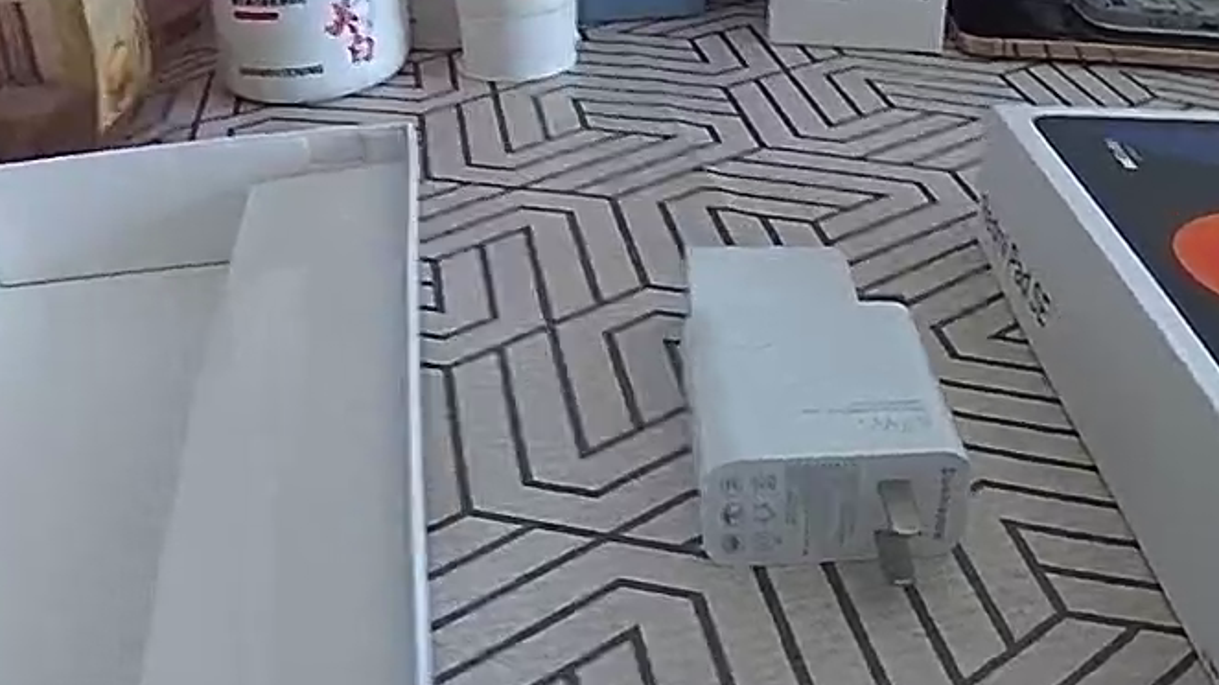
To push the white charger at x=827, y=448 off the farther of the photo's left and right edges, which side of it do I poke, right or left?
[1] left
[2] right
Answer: [2] right
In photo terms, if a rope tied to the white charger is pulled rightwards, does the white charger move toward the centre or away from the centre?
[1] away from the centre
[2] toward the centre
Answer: [1] away from the centre
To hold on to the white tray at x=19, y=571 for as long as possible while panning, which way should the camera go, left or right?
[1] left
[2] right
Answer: [1] left
